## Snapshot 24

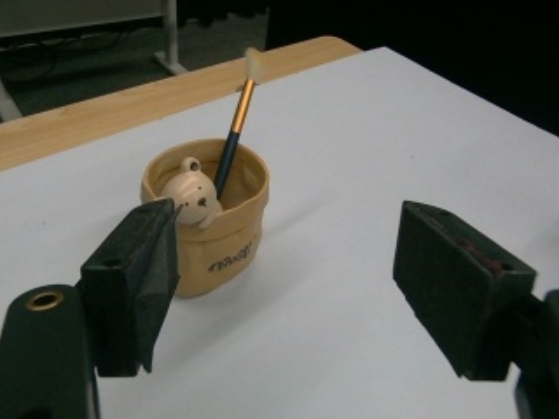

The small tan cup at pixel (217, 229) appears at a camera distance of 214 millimetres.
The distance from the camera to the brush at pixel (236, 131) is 243 millimetres.
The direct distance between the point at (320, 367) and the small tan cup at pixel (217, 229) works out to 110 millimetres.
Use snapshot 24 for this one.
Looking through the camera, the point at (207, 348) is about 234 millimetres away.
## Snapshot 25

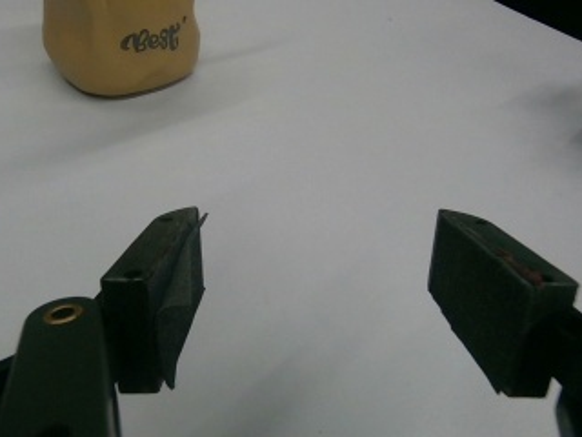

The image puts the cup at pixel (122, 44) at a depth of 197 millimetres.
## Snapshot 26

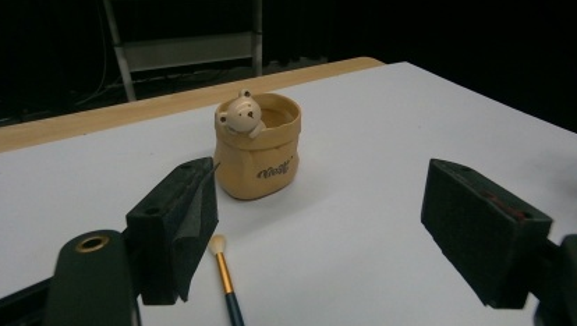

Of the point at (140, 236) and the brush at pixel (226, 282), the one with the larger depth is the brush at pixel (226, 282).
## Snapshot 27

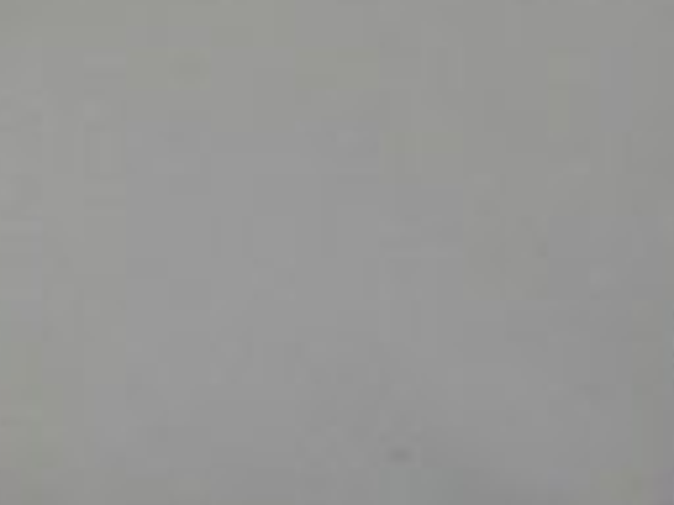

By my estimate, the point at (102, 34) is 281 millimetres from the camera.
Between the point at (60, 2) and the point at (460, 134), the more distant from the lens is the point at (60, 2).
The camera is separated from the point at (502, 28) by 278 millimetres.
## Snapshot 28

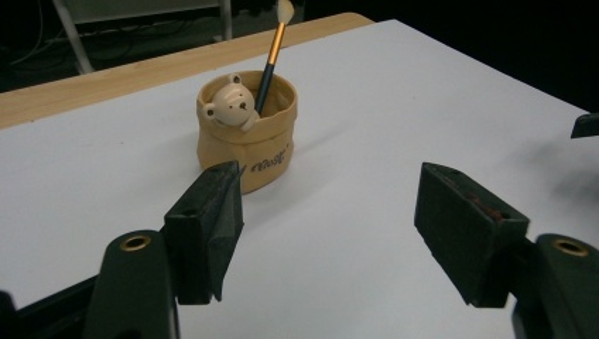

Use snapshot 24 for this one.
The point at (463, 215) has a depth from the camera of 362 millimetres.
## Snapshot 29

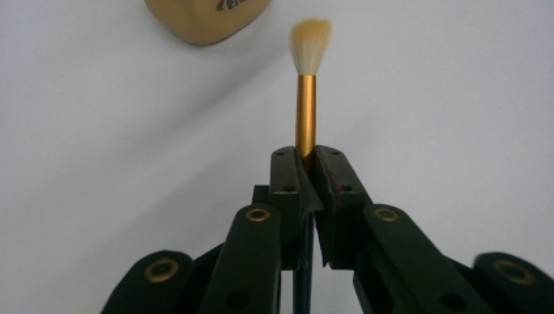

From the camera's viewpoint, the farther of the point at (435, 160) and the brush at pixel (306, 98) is the point at (435, 160).
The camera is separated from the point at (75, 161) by 162 millimetres.
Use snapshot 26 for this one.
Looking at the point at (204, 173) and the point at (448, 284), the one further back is the point at (448, 284).
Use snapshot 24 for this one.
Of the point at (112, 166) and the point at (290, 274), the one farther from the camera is the point at (112, 166).
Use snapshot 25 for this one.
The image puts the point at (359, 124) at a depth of 252 millimetres.
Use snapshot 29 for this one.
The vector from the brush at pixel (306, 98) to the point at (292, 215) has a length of 52 millimetres.
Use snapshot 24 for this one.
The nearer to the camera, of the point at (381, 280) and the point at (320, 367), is the point at (320, 367).
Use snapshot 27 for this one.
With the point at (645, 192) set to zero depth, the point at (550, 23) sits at 52 millimetres.
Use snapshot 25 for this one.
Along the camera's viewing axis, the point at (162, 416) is 121 millimetres out.
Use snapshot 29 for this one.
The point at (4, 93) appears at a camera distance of 168 millimetres.
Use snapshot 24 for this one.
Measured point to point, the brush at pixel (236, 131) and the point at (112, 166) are 147 millimetres apart.
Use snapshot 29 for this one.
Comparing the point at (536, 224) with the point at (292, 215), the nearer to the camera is the point at (292, 215).
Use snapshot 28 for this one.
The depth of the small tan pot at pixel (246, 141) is 226 millimetres.
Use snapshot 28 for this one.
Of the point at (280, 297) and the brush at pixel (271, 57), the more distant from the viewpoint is the brush at pixel (271, 57).
